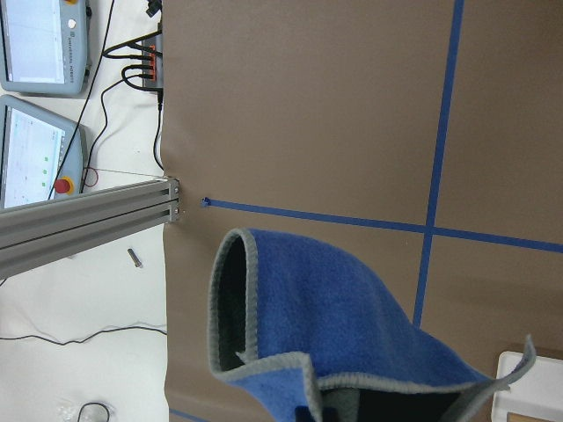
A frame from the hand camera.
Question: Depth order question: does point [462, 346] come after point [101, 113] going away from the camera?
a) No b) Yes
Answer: a

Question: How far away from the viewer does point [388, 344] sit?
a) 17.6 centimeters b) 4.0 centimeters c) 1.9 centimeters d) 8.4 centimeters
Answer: a

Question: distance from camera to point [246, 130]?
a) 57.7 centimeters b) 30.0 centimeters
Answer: a

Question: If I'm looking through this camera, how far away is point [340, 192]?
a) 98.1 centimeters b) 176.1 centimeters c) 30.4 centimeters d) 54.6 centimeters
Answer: d

